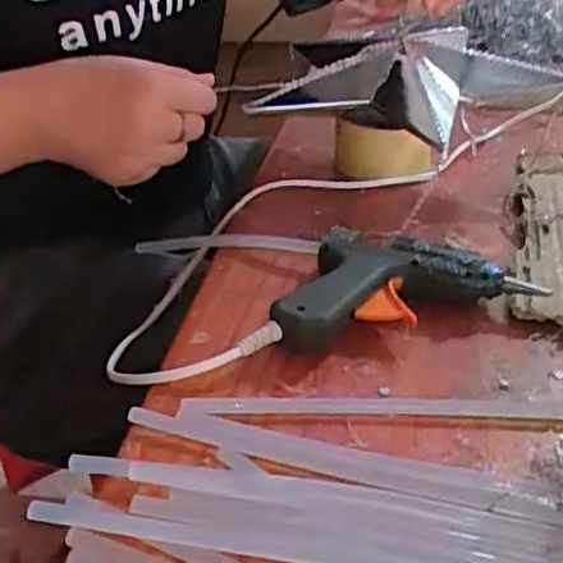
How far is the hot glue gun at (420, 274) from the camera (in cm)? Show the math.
Opposite edges: (285, 345), (539, 286)
Physical size ≈ 15.5 cm
Size in pixels = √((539 - 285)² + (345 - 286)²) = 261 px
Focal length ≈ 740 px
Depth = focal length × physical size / size in pixels = 740 × 15.5 / 261 = 43.9 cm
